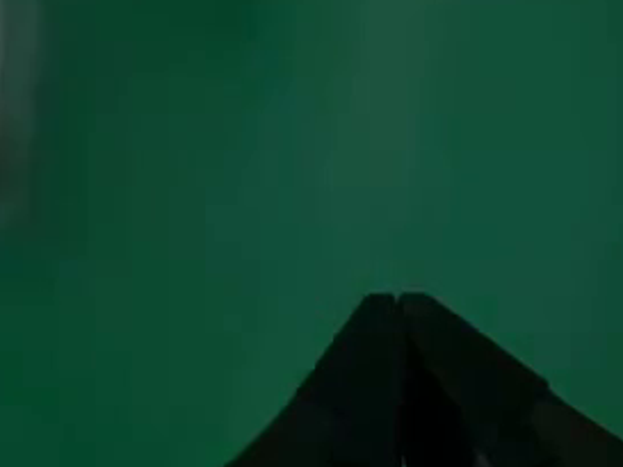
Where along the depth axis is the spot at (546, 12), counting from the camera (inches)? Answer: 16.0
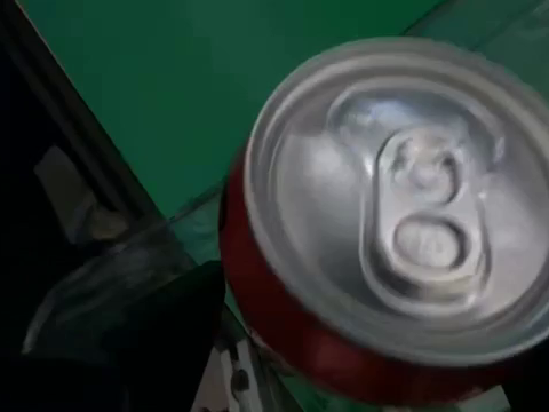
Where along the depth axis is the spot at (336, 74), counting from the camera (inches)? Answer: 3.0
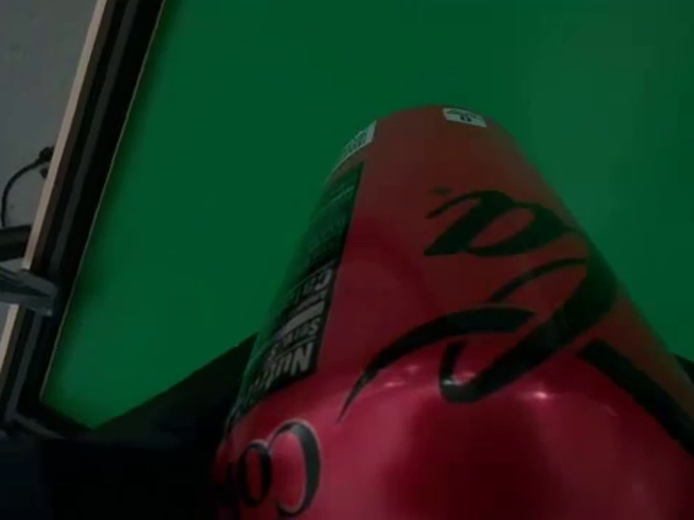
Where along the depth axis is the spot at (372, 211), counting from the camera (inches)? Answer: 3.3
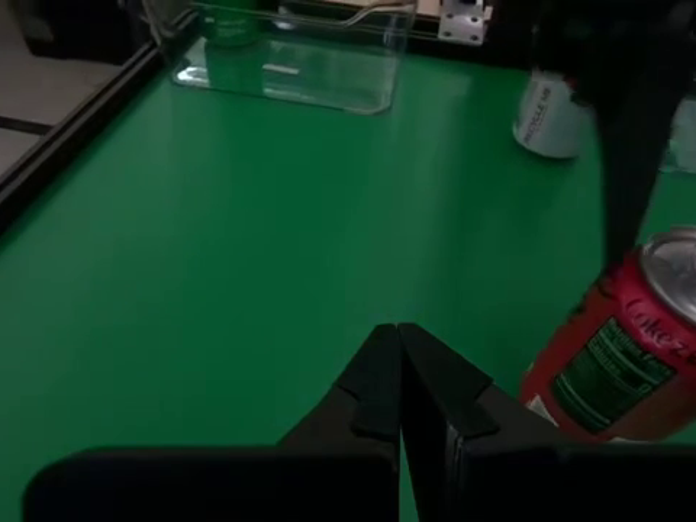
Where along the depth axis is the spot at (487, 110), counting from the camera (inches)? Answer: 18.8
